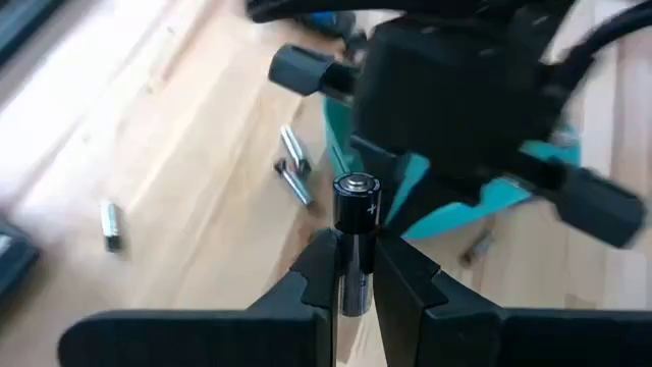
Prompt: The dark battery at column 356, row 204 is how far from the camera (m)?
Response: 0.094 m

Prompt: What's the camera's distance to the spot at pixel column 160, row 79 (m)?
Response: 0.342 m

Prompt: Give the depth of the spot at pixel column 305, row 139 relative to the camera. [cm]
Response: 34.1 cm

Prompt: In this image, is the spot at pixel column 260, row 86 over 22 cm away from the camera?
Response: yes

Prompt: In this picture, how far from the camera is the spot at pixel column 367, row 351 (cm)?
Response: 28.2 cm

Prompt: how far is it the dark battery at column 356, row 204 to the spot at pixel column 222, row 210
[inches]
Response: 9.3 in

